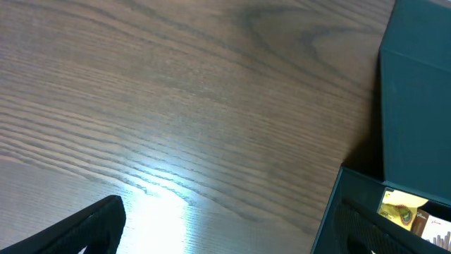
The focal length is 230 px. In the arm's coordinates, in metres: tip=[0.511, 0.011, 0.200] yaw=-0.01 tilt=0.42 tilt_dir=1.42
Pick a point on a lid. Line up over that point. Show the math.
Lid: pixel (416, 46)
Going straight down, the gripper lands at: (216, 146)
Error right in the image ≈ 0.265 m
Error up in the image ≈ 0.135 m
Image right, in the arm's axes = (cos(yaw), sin(yaw)) = (cos(-0.01), sin(-0.01)) = (1.000, -0.010)
Image up, in the arm's axes = (-sin(yaw), cos(yaw)) = (0.010, 1.000)
Move = error right · image right + error up · image up = 0.265 · (1.000, -0.010) + 0.135 · (0.010, 1.000) = (0.266, 0.132) m
New position = tip + move = (0.511, 0.011) + (0.266, 0.132) = (0.777, 0.143) m
Length of the move = √(0.266² + 0.132²) = 0.297 m
Lined up to begin with (within 0.02 m)? 0.297 ≥ 0.02, so no
